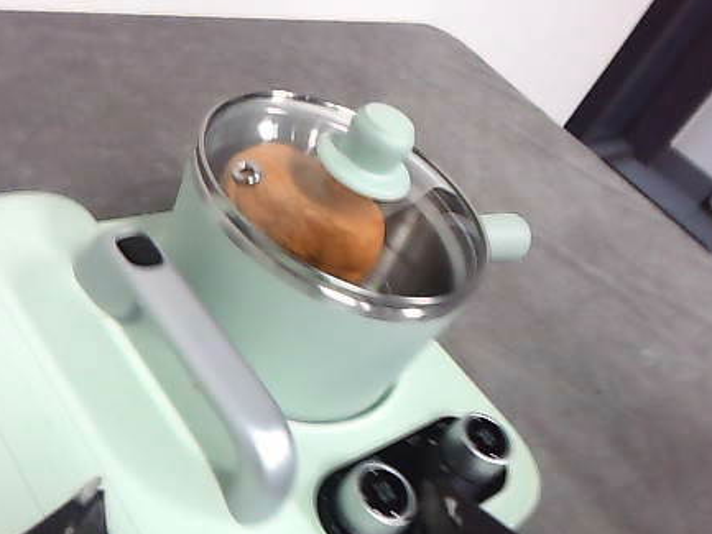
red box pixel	not in view
